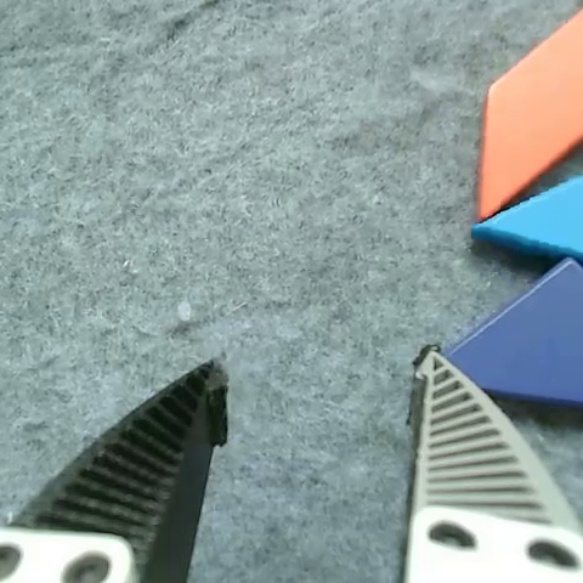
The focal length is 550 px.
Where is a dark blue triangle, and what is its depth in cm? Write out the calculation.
Position in the image: (555, 346)
Endpoints: (542, 400), (559, 263)
Size in pixels = sqrt((559 - 542)^2 + (400 - 263)^2) = 138 px
Real size ≈ 3.2 cm
Depth = focal length * real size / size in pixels = 550 * 3.2 / 138 = 12.8 cm
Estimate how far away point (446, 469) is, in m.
0.085
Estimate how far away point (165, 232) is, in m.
0.167
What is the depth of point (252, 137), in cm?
16.4
